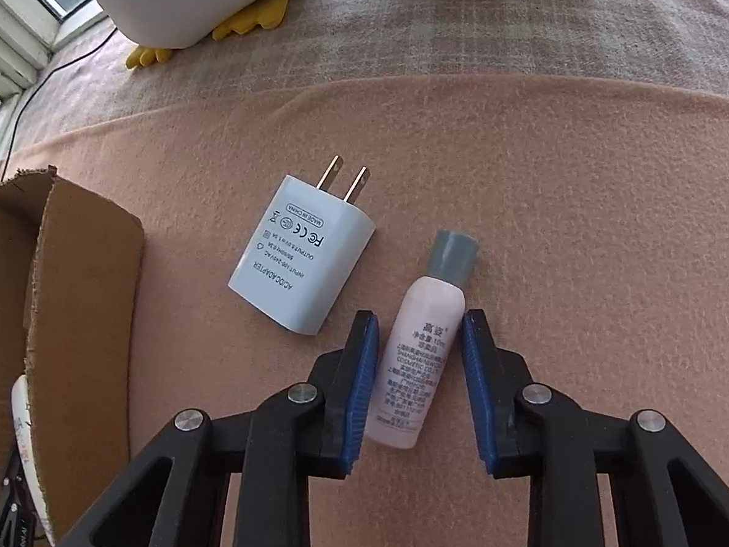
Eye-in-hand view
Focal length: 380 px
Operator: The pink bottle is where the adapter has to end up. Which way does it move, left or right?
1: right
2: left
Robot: 1: right
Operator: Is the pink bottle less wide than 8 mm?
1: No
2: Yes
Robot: 1: No
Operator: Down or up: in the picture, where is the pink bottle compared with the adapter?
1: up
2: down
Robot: 2: down
